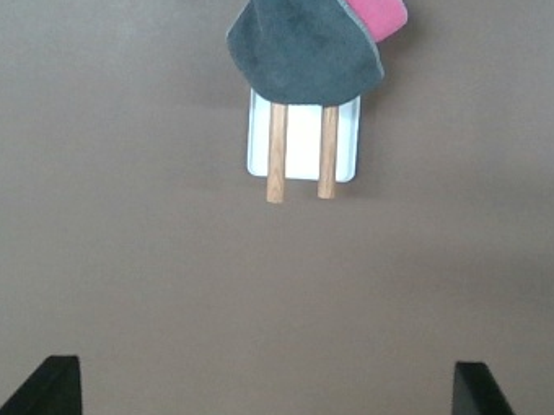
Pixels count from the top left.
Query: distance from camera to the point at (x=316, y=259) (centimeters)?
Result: 64.4cm
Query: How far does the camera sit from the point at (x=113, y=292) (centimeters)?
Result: 67.2cm
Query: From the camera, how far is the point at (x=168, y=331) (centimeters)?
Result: 67.4cm
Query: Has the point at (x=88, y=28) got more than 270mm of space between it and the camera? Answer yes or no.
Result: Yes
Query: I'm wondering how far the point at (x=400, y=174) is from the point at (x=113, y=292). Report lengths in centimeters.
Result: 31.8cm
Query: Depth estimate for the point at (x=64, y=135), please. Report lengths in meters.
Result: 0.644m
